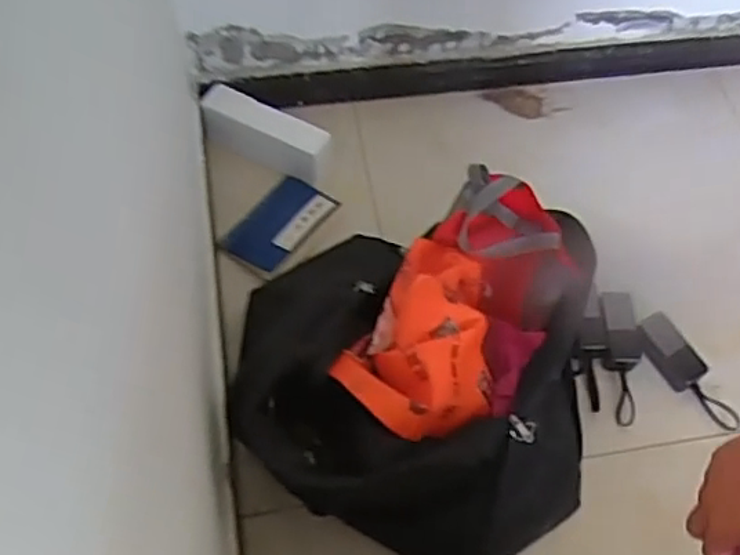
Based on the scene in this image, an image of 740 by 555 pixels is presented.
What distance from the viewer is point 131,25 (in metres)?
1.27

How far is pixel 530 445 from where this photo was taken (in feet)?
3.40

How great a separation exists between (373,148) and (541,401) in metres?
0.70

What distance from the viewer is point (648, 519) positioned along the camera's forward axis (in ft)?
3.77

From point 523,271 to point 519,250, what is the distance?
4.9 centimetres

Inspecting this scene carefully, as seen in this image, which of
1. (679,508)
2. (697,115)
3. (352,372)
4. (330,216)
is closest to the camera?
(352,372)

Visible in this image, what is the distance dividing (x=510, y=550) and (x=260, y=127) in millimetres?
808

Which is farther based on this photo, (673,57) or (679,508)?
(673,57)

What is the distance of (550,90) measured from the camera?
4.850 feet

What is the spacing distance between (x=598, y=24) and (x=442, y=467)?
0.85m

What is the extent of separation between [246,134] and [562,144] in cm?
62.3

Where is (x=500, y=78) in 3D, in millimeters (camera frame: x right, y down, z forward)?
(245, -374, 1444)

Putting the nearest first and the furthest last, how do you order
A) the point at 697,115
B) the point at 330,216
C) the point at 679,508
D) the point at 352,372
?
the point at 352,372
the point at 679,508
the point at 330,216
the point at 697,115

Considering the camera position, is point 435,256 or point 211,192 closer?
point 435,256

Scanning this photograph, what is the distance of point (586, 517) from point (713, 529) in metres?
0.66

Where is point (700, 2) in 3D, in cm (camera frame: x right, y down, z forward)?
(57.2, -47.6, 132.4)

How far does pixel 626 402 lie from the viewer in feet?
4.02

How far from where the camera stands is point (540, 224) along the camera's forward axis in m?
1.09

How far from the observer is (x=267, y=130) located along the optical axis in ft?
4.49

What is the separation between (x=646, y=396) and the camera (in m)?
1.23

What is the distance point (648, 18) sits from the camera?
1359 mm

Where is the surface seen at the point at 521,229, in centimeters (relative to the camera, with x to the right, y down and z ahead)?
(21.4, -6.8, 109.2)

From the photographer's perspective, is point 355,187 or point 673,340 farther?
point 355,187
